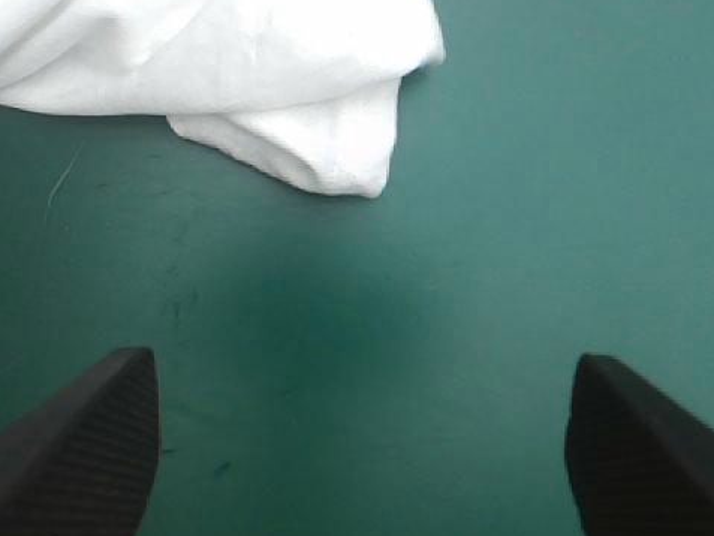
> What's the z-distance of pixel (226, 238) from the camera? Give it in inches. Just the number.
9.8
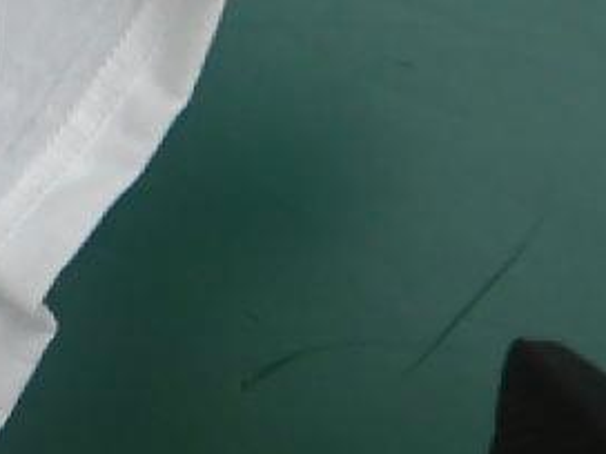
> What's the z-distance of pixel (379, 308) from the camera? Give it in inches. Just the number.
8.8
